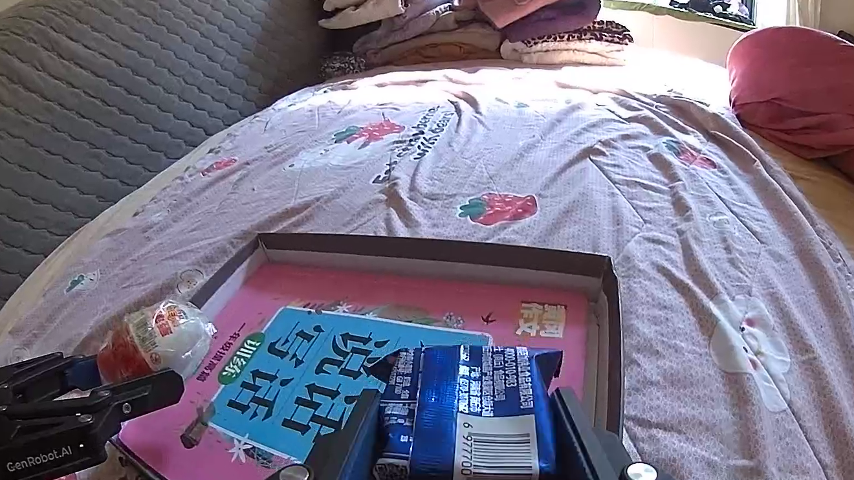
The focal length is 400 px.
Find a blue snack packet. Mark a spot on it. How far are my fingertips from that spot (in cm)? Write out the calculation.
Where the fingertips would meet: pixel (472, 405), depth ≈ 12.9 cm
Blue snack packet: pixel (467, 436), depth ≈ 9.8 cm
Forward = object depth - fingertip depth = 9.8 - 12.9 = -3.1 cm
Right of the fingertips ≈ -0.2 cm
Down from the fingertips ≈ 0.0 cm
Total distance = √(forward² + right² + down²) = √((-3.1)² + (-0.2)² + 0.0²) = 3.1 cm
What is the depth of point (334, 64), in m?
1.092
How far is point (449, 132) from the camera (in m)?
0.512
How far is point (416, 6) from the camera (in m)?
0.970
